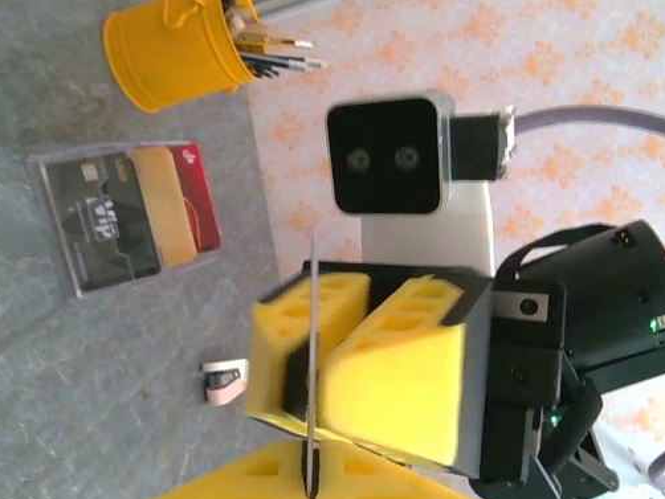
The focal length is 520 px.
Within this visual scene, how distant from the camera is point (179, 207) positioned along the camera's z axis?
40.1 cm

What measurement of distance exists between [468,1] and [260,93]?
328 mm

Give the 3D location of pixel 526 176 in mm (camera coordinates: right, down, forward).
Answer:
(263, -98, 728)

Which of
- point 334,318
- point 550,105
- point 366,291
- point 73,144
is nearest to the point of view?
point 334,318

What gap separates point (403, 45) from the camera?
77.6cm

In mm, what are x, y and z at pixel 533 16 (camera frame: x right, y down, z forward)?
(270, -314, 730)

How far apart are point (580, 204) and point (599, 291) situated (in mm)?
531

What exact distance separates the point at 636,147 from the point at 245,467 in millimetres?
756

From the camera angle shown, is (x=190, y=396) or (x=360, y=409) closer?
(x=360, y=409)

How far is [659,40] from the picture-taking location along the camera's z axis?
0.693 metres

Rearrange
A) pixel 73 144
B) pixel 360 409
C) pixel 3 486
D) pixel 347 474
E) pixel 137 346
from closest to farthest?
pixel 347 474, pixel 360 409, pixel 3 486, pixel 73 144, pixel 137 346

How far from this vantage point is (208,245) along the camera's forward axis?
43.2 cm

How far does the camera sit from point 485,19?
29.37 inches

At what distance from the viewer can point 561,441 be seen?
0.852 ft

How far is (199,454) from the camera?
473 millimetres

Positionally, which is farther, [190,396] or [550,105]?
[550,105]

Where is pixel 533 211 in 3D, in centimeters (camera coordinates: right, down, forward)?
(27.2, -5.1, 72.5)

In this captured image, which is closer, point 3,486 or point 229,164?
point 3,486

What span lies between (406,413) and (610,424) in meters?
0.710

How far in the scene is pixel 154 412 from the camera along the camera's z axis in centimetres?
42.1

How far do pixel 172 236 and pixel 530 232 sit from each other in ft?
1.682

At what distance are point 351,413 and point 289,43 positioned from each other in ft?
1.475

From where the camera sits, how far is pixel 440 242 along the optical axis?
0.645ft
